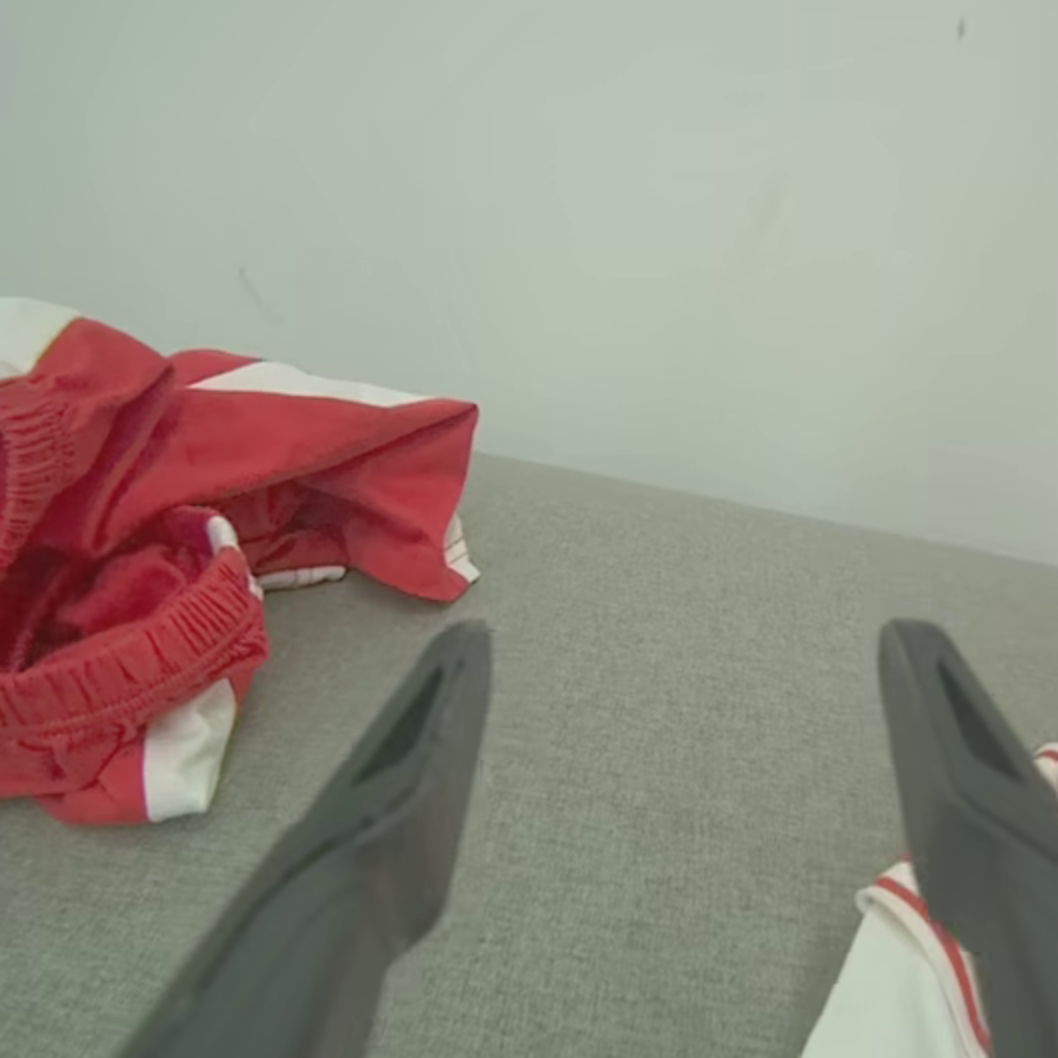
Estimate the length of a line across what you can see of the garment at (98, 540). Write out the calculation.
Physical span ≈ 12.2 cm
Endpoints: (38, 798), (145, 346)
Apparent span = √((145 − 38)² + (798 − 346)²) = 464 px
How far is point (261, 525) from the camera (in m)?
0.313
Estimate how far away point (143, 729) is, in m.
0.234
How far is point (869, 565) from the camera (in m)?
0.436
